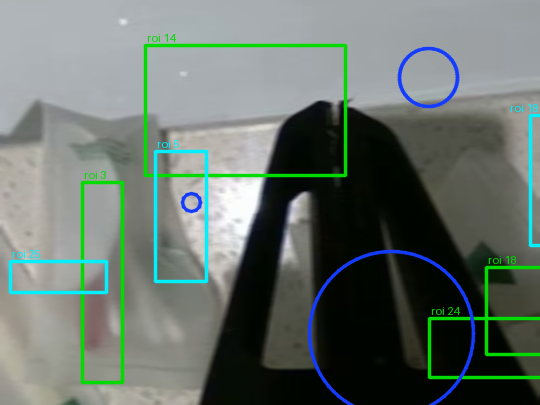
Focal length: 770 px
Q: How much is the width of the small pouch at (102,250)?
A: 6 cm
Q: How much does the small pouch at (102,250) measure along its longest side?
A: 9 cm
